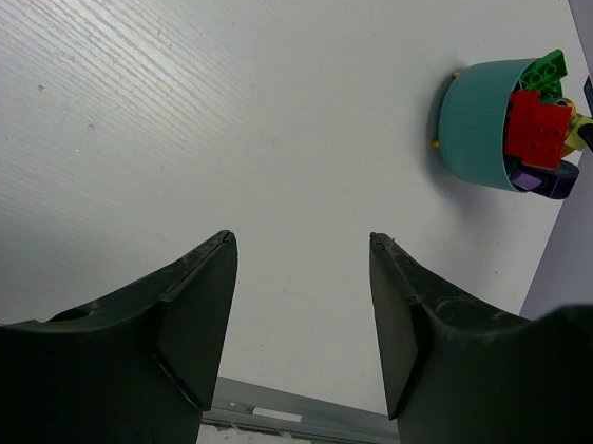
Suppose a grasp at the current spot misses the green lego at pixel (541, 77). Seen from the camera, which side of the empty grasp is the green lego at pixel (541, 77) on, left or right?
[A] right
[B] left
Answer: A
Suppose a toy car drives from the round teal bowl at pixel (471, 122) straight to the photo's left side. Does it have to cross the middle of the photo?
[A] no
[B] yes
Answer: B
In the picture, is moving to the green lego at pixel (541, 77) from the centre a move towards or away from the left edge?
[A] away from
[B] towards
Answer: A
